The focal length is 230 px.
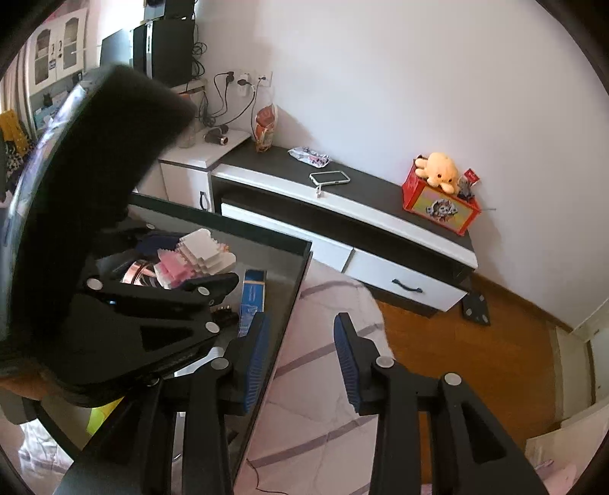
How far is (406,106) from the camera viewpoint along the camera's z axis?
0.746 m

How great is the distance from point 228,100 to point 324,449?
4.180ft

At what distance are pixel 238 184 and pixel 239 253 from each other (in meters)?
0.723

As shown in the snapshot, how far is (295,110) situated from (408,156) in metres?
0.555

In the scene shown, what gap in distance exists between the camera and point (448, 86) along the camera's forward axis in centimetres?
60.5

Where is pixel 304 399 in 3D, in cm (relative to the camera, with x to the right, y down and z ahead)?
(0.4, 10.6, 15.9)

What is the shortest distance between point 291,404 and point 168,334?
0.115 metres

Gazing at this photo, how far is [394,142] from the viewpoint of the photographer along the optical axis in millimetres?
885

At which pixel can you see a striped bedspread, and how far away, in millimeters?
[324, 380], 170 millimeters

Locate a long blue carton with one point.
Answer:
[251, 300]

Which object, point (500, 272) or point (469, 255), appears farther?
point (500, 272)

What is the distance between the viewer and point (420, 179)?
31.06 inches

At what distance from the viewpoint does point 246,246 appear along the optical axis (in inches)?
8.16

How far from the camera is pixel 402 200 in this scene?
3.070 ft

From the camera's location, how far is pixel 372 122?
85.3 cm

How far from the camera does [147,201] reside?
0.647 feet

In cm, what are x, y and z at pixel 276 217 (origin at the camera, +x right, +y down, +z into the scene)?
(-9.3, -17.0, 91.4)

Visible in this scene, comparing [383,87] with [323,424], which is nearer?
[323,424]
